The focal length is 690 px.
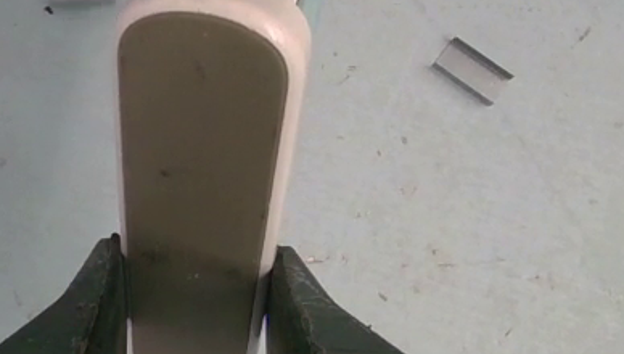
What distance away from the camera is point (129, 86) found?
9.9 centimetres

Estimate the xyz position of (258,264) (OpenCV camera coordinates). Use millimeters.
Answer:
(-10, 15, 120)

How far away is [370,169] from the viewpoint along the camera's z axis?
0.269 meters

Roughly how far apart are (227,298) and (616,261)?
0.621ft

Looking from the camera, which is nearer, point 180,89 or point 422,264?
point 180,89

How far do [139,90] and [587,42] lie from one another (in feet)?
0.712

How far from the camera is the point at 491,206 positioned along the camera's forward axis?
26.9cm

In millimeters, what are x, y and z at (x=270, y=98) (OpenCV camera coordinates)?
(-6, -11, 99)

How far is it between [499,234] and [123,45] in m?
0.201

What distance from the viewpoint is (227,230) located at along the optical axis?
11.5cm

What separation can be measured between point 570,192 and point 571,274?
3.0cm

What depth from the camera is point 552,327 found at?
267 mm

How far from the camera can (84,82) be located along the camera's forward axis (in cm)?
27.0

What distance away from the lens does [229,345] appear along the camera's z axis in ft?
0.447

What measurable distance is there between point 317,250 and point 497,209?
0.068 metres

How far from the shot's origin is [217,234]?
11.6 centimetres

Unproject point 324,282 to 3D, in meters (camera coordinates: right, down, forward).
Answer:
(0.004, 0.040, 0.267)

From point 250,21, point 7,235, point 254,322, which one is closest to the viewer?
point 250,21

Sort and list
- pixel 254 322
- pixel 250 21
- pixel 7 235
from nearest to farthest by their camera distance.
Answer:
pixel 250 21, pixel 254 322, pixel 7 235

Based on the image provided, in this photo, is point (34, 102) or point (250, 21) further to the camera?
point (34, 102)

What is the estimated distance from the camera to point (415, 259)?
0.268m

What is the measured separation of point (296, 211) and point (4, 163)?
121 millimetres
